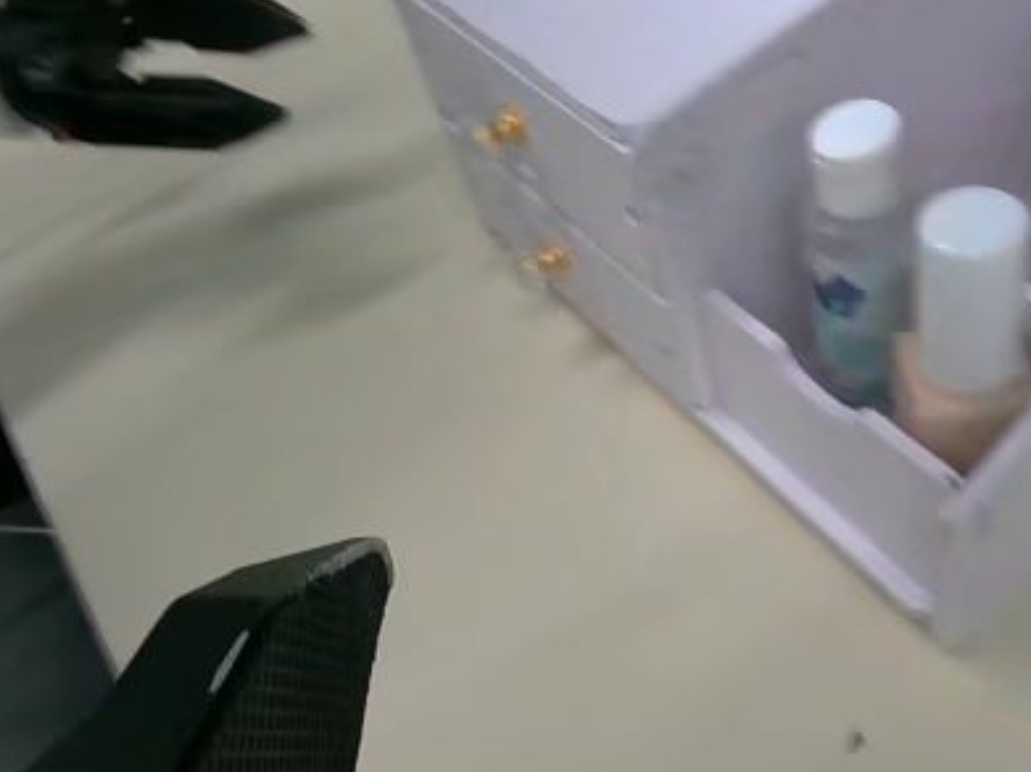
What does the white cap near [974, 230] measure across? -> Roughly 23 mm.
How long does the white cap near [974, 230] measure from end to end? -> Best guess, 48 mm.
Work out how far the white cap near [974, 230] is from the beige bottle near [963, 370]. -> Looks like 35 mm.
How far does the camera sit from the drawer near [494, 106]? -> I'd estimate 338 mm.
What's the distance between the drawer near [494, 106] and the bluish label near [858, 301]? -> Somewhere around 142 mm.
